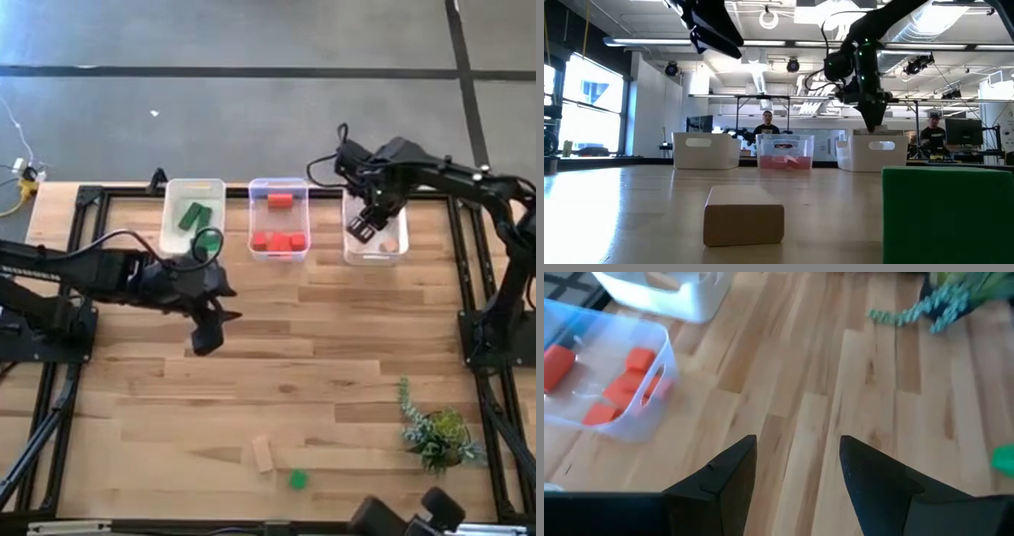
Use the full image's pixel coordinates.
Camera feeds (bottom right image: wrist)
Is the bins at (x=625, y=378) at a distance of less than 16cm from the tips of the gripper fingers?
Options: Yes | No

No

